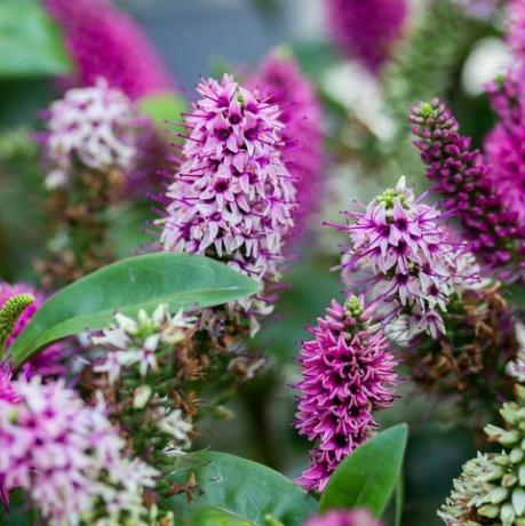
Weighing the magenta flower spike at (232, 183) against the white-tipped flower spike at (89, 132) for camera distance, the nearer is the magenta flower spike.
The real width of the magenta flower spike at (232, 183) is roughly 3.4 cm.
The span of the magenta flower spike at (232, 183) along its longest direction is 6.6 cm.
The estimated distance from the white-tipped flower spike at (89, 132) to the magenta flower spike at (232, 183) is 15.2 cm.
